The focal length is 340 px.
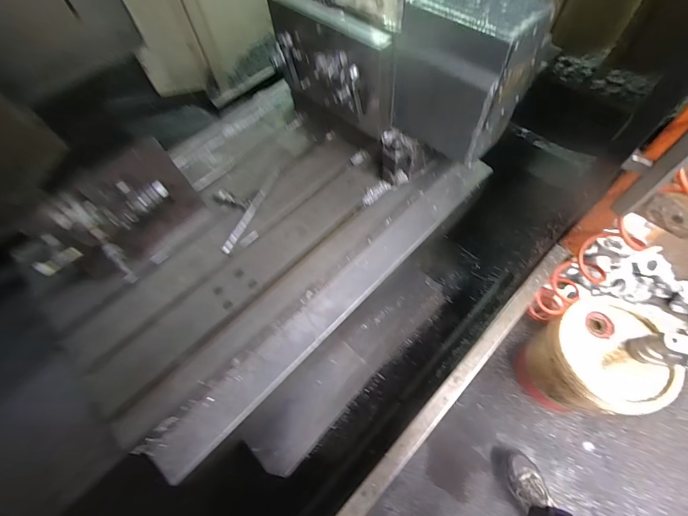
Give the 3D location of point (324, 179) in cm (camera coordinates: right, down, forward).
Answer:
(-4.8, -19.1, 82.1)

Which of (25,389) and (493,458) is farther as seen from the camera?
(493,458)

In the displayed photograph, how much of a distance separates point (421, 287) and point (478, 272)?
0.888ft

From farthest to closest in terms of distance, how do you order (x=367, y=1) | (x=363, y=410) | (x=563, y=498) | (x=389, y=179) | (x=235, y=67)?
(x=235, y=67) > (x=563, y=498) > (x=363, y=410) > (x=389, y=179) > (x=367, y=1)

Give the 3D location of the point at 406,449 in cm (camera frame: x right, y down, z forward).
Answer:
(13.8, 42.3, 74.6)

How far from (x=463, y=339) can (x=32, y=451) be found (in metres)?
1.02

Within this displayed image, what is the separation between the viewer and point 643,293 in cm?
141.5

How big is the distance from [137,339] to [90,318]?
0.13 m

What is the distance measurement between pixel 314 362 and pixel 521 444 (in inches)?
34.43

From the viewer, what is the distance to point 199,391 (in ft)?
2.11

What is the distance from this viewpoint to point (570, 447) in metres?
1.15

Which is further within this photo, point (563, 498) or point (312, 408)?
point (563, 498)

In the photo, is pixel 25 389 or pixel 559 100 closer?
pixel 25 389

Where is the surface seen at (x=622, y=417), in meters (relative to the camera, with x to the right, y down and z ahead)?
(0.997, 0.573, 1.214)

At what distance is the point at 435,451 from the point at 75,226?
48.18 inches

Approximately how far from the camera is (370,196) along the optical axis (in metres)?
0.78

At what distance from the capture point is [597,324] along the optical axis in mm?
983

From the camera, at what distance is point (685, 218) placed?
68.2cm

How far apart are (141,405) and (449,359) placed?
78.0 cm

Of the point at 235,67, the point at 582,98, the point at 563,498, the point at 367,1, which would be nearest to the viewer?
the point at 367,1

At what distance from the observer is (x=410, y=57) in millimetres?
596

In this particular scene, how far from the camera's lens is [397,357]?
92.1 cm

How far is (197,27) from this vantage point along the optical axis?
1355 mm
